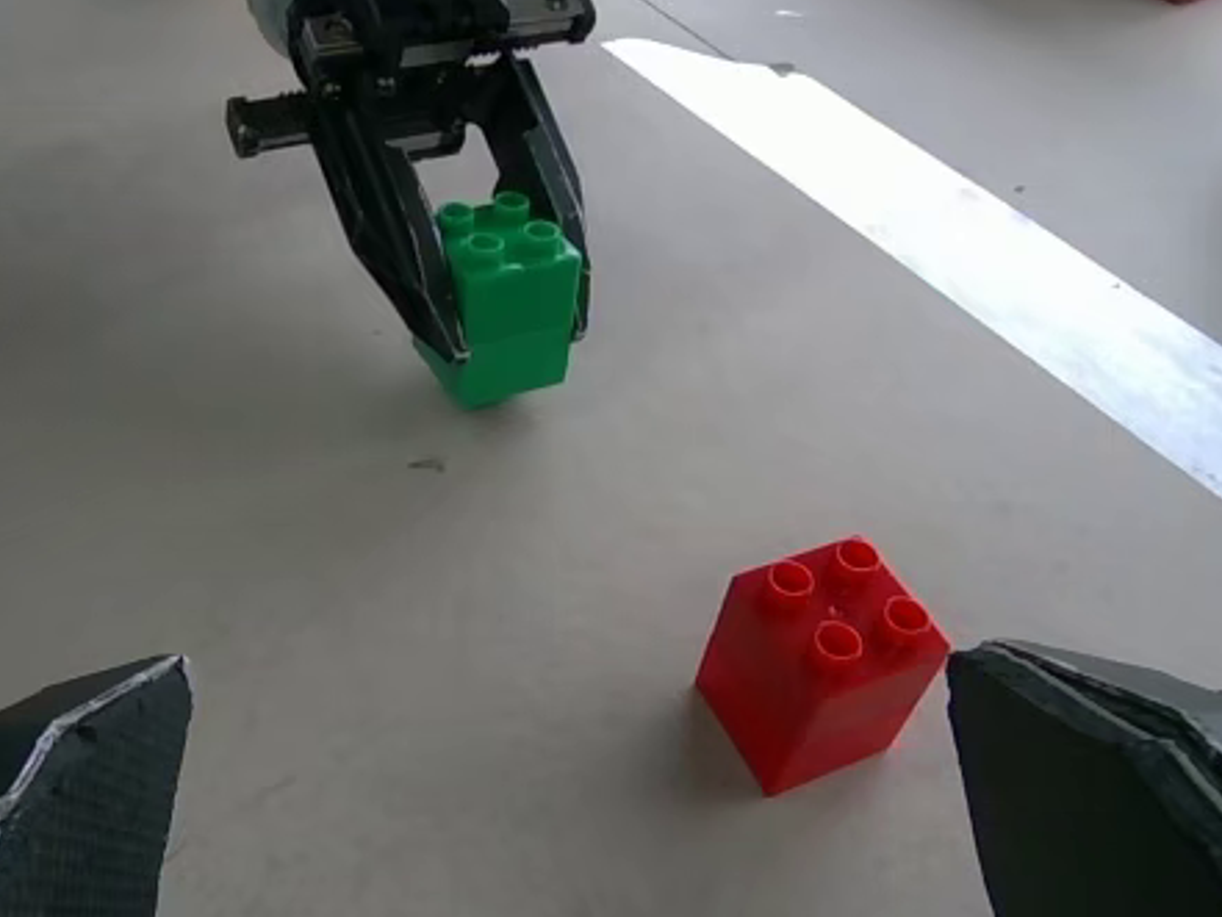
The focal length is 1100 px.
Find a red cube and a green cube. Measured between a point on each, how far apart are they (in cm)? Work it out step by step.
Red cube: pixel (824, 649), depth ≈ 19.6 cm
Green cube: pixel (516, 267), depth ≈ 25.0 cm
Difference across the image ≈ 9.9 cm
Depth difference = 25.0 − 19.6 = 5.4 cm
Distance = √(difference across the image² + depth difference²) = √(9.9² + 5.4²) = 11.3 cm
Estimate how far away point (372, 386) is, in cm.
28.4
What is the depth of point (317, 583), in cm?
24.3
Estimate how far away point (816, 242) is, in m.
0.337
